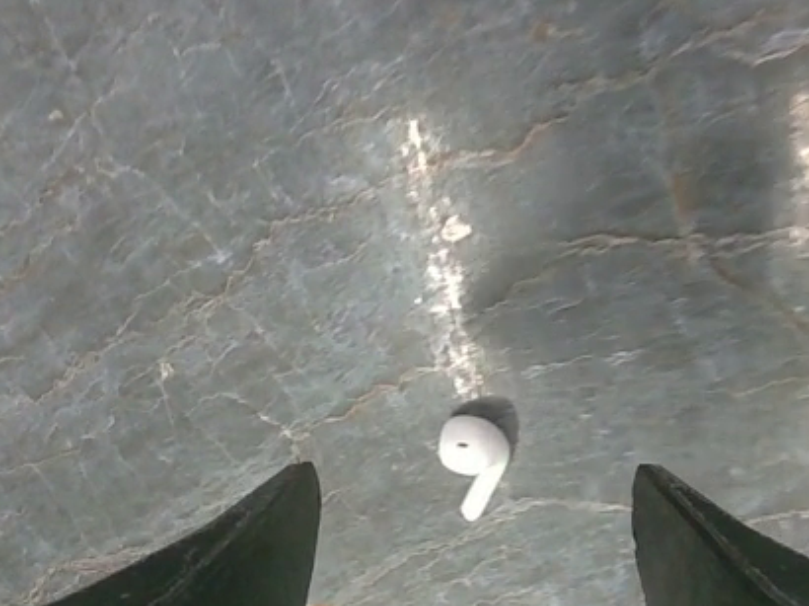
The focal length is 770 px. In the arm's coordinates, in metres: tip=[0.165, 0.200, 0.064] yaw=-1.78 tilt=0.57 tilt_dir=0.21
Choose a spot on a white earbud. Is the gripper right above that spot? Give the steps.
White earbud: pixel (474, 449)
Where the gripper would land: (531, 384)
Offset right in the image ≈ -0.012 m
Offset up in the image ≈ -0.015 m
Image right, in the arm's axes = (cos(yaw), sin(yaw)) = (cos(-1.78), sin(-1.78)) = (-0.208, -0.978)
Image up, in the arm's axes = (-sin(yaw), cos(yaw)) = (0.978, -0.208)
Move = offset right × image right + offset up × image up = -0.012 × (-0.208, -0.978) + (-0.015) × (0.978, -0.208) = (-0.012, 0.015) m
New position = tip + move = (0.165, 0.200) + (-0.012, 0.015) = (0.153, 0.215) m
Length of the move = √((-0.012)² + 0.015²) = 0.019 m
Lined up (within 0.02 m)? 0.019 < 0.02, so yes
